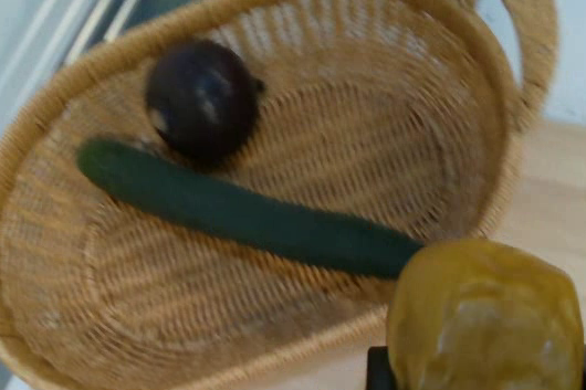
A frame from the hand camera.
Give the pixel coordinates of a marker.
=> I don't see a marker.
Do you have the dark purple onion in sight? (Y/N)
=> Y
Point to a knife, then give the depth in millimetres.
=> I can't tell, because I don't see any knife.
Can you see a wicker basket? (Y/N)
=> Y
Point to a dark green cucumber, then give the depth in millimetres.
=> <244, 215>, 413 millimeters
